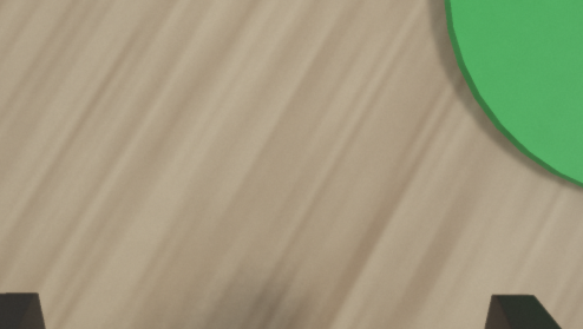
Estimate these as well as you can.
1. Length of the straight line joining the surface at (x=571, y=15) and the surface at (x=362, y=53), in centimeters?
approximately 4 centimeters
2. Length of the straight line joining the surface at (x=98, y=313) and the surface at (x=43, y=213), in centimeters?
approximately 2 centimeters
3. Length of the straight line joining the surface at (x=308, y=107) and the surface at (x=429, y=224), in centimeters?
approximately 4 centimeters
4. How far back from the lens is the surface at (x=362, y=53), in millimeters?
approximately 148 millimeters
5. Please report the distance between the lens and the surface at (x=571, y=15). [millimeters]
approximately 147 millimeters
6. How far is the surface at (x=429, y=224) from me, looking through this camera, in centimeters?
approximately 15 centimeters
